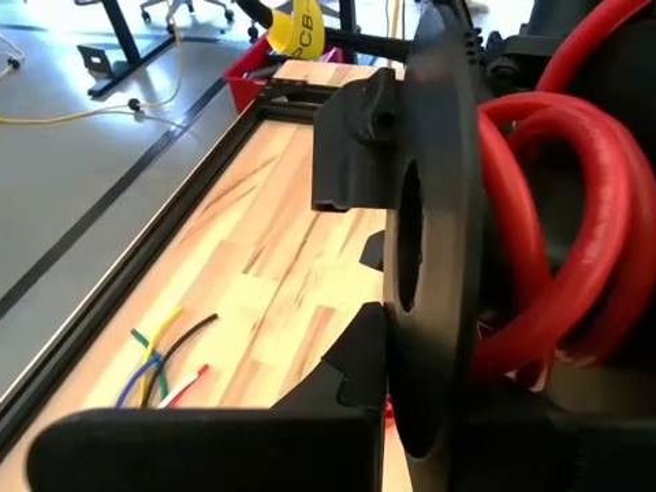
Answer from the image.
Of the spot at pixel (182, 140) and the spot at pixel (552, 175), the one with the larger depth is the spot at pixel (182, 140).
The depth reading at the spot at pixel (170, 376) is 37.7 centimeters.
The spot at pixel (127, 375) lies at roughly 38.0 centimeters from the camera.
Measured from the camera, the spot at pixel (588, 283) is 6.6 centimeters away.
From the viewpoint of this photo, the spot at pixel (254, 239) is 47.7 centimeters away.
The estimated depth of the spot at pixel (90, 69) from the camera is 270.6 centimeters.
